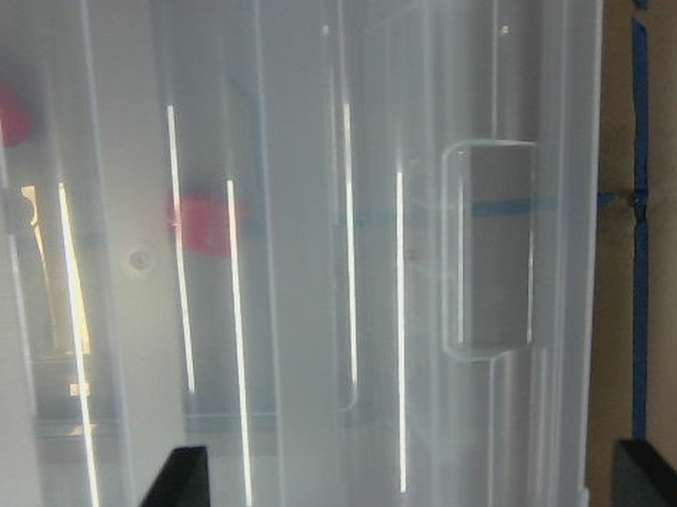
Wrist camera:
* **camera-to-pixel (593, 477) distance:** 47 cm
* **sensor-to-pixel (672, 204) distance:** 43 cm
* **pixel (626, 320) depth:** 45 cm
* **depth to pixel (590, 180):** 26 cm
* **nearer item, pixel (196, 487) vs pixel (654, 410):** pixel (196, 487)
